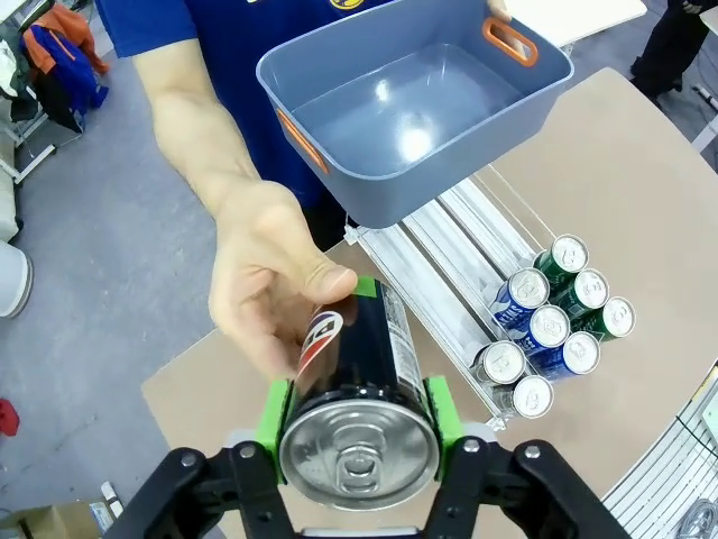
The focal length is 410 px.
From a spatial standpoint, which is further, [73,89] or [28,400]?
[73,89]

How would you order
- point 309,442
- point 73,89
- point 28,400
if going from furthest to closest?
point 73,89 > point 28,400 > point 309,442

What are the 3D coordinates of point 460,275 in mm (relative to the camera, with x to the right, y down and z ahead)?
(154, 6, 608)

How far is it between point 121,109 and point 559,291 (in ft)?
8.181

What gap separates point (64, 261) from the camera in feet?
5.571

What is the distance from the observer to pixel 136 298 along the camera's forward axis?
1609 mm

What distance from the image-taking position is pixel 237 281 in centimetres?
22.5

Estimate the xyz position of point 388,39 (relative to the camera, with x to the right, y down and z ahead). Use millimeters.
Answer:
(32, -260, 401)

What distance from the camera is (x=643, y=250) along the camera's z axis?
0.597m

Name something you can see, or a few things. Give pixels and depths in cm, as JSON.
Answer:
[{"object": "dispenser", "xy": [449, 240], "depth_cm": 62.8}]

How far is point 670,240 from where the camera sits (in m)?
0.597

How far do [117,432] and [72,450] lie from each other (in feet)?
1.027

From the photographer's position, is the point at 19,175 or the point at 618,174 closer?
the point at 618,174

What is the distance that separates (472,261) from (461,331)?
11.3 centimetres

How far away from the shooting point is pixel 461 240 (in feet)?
2.053

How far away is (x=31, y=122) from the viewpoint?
2058mm

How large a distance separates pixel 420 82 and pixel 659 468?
0.841m

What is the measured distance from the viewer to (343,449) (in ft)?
0.363
